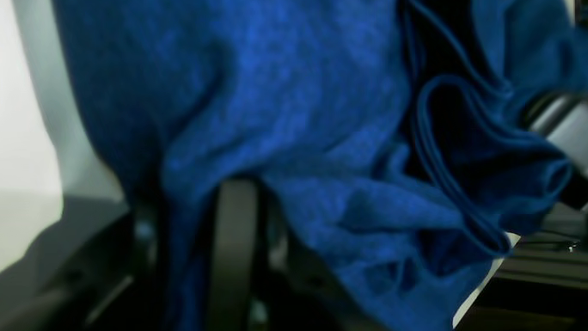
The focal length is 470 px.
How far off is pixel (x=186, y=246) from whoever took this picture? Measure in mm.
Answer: 91 millimeters
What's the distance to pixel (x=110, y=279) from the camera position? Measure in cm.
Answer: 7.6 centimeters
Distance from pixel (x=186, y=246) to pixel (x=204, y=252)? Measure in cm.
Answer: 0.4 centimeters
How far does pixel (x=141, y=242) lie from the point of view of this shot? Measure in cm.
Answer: 8.3 centimeters
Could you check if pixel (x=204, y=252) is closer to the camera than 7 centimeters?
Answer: No
